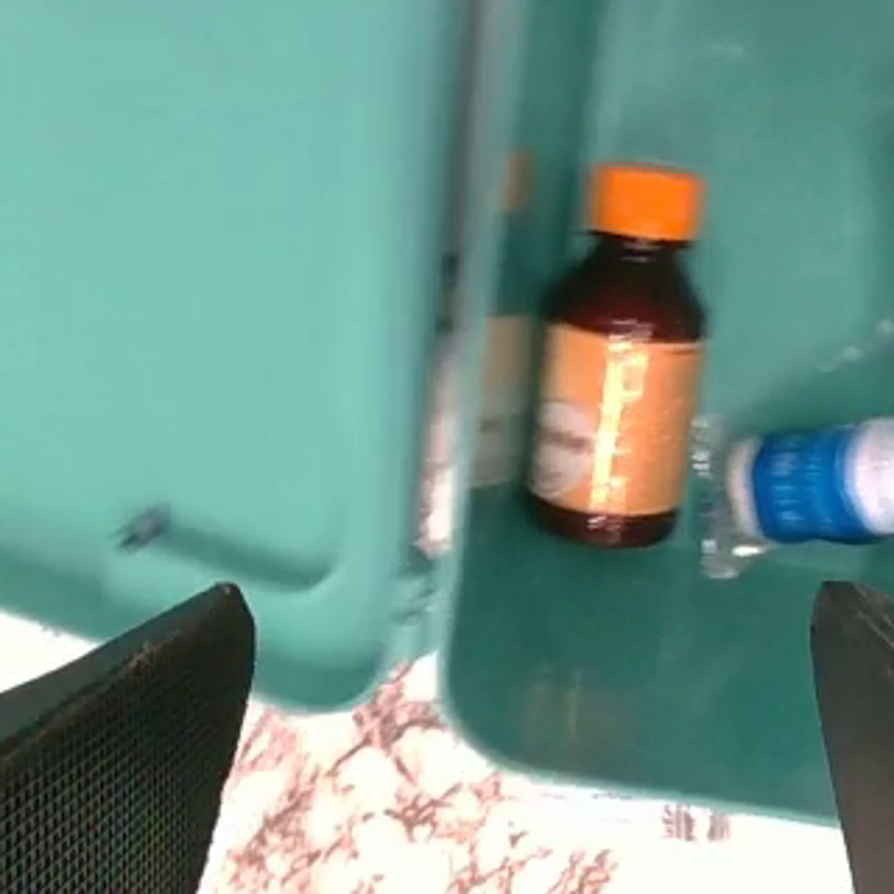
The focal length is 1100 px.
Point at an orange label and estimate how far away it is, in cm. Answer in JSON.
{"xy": [616, 403], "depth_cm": 28.5}
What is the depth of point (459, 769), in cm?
38.1
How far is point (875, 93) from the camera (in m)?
0.297
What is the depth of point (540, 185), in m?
0.267
